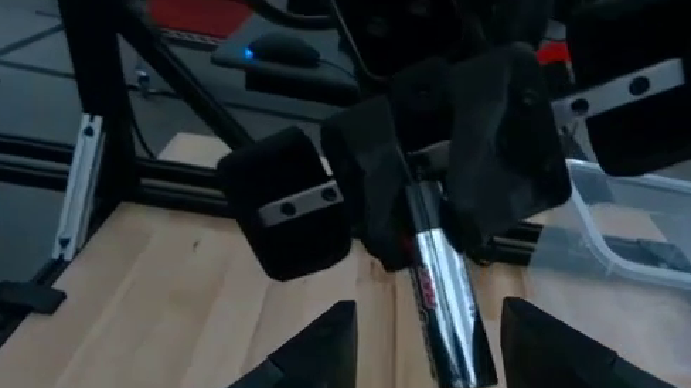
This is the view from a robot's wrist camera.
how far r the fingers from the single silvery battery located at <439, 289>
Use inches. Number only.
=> 0.4
